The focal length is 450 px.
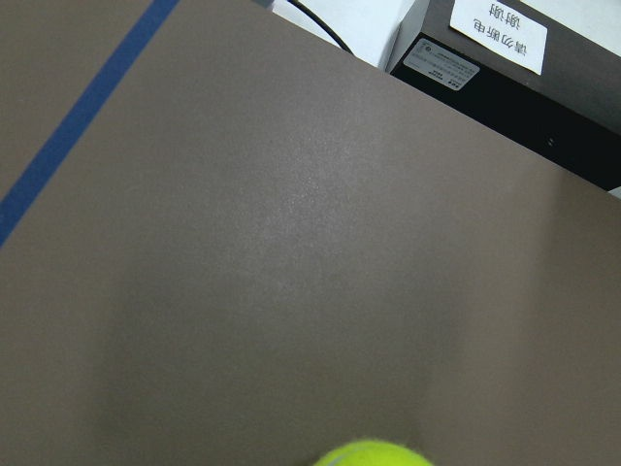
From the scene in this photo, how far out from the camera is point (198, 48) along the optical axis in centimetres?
22.0

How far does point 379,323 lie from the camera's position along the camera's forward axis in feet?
0.67

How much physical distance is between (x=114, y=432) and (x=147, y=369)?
2.4 cm

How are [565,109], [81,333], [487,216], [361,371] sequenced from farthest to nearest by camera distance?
[565,109] > [487,216] > [361,371] > [81,333]

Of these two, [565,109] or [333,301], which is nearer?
[333,301]

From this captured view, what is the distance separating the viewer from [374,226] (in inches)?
8.58

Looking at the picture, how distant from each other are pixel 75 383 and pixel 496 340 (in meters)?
0.18

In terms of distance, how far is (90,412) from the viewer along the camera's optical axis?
16.4 cm

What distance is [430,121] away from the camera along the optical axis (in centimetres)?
24.6

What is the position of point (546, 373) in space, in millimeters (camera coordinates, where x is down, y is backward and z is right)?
(70, -220, 117)

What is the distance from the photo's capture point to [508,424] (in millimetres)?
207

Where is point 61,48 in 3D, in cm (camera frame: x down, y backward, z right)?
(-8.3, -20.1, -11.2)

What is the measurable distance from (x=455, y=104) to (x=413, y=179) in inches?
6.34

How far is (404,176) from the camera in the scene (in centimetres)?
23.1

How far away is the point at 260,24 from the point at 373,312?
158 mm

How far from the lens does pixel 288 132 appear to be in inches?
8.68

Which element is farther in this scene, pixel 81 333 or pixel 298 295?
pixel 298 295

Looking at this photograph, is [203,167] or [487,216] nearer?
[203,167]

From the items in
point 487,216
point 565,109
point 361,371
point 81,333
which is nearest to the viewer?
point 81,333

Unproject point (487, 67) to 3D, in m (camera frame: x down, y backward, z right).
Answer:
(-0.118, -0.323, 0.128)

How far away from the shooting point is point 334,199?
0.712 feet

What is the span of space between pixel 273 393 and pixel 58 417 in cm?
7.9

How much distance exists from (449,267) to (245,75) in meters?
0.14
